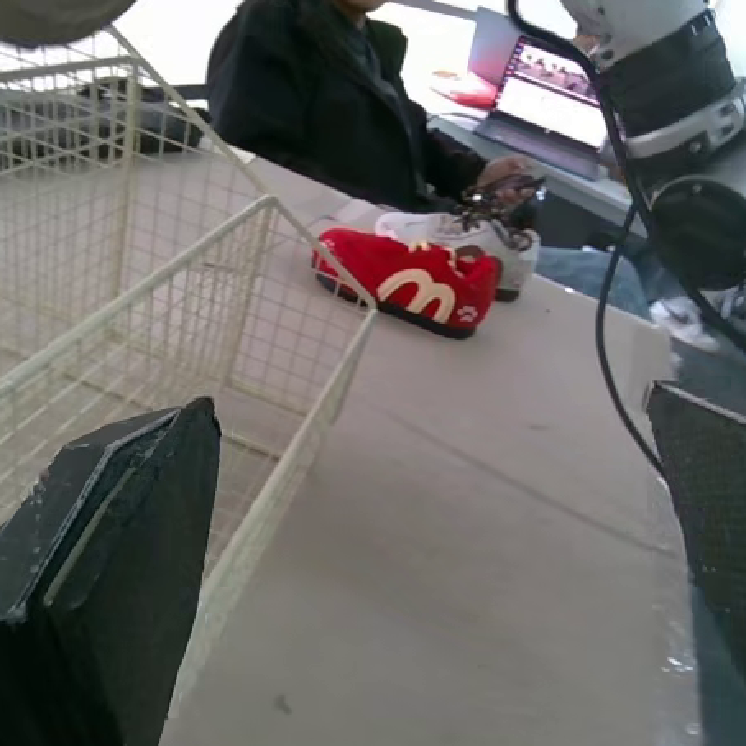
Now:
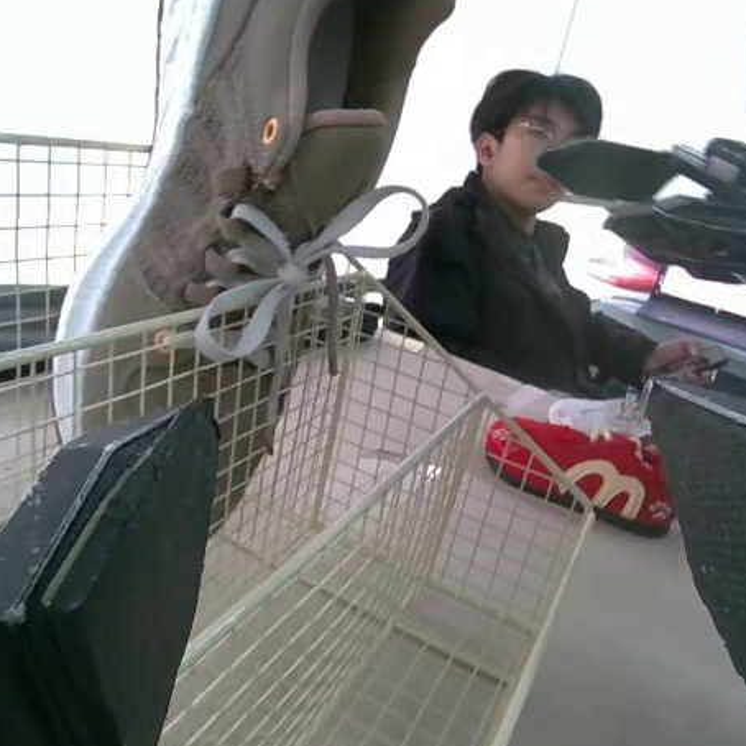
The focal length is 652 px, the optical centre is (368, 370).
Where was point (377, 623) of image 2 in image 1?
hidden
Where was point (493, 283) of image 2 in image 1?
[326, 88]
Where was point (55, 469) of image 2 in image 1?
on the gripper
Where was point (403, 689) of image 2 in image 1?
hidden
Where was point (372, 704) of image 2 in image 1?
hidden
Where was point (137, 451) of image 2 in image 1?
on the gripper
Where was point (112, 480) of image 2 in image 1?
on the gripper
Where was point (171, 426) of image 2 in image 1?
on the gripper
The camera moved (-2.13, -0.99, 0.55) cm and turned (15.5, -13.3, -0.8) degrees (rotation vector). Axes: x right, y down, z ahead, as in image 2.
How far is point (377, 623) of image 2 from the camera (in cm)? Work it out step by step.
Same point in image 1: hidden, so can't triangulate
Estimated depth ≈ 35.9 cm
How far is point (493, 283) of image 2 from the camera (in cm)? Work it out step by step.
Same point in image 1: (326, 88)
Lens distortion: small
Corrected for the turn = (326, 88) rotated by (-15.5, 13.3, 0.8) degrees = (479, 279)
Shift in x = 479 - 493 = -14 px
Pixels from centre = 479 - 368 = 111 px
Depth = (focal length * move right - pixels from centre * move ahead) / shift = (652 * (-2.13) - 111 * 0.55) / (-14) = (-1388.76 - 61.05) / (-14) = -1449.81 / (-14) = 103.6 cm
